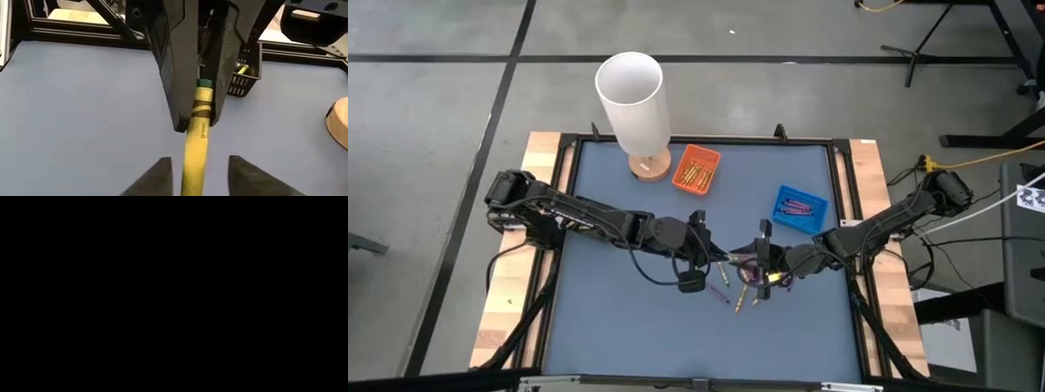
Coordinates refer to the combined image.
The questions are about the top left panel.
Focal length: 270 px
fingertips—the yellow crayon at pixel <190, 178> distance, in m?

About 0.005 metres straight-line.

